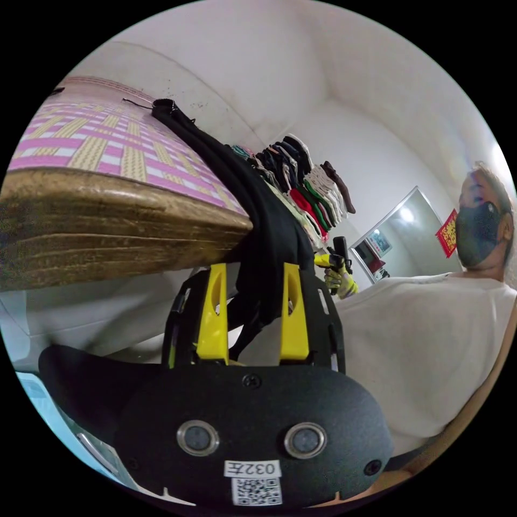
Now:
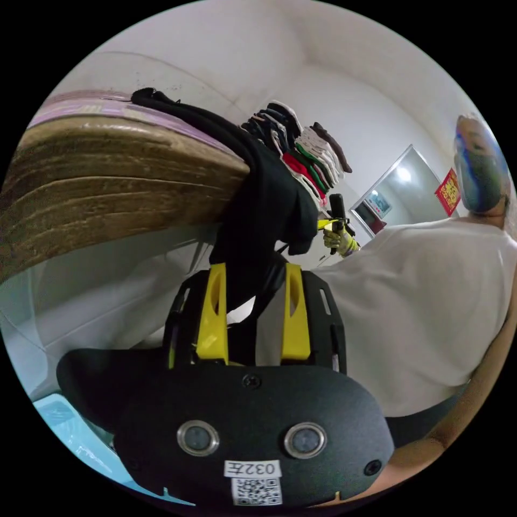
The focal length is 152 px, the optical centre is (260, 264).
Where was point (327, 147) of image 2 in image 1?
[334, 187]
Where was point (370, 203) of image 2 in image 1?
[371, 241]
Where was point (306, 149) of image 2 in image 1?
[314, 188]
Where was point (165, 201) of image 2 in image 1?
[159, 253]
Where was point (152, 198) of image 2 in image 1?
[147, 252]
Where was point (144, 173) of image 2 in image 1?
[138, 233]
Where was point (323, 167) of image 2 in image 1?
[327, 206]
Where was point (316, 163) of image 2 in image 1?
[321, 202]
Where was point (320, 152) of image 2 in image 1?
[326, 191]
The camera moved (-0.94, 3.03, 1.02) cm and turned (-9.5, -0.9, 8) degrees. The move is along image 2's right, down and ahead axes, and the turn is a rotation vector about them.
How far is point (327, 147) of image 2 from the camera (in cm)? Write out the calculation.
In image 1: (334, 187)
Lens distortion: too large to triangulate
Depth: about 59.3 cm
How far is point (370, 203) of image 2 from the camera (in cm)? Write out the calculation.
In image 1: (371, 241)
Lens distortion: too large to triangulate
Depth: about 237.1 cm
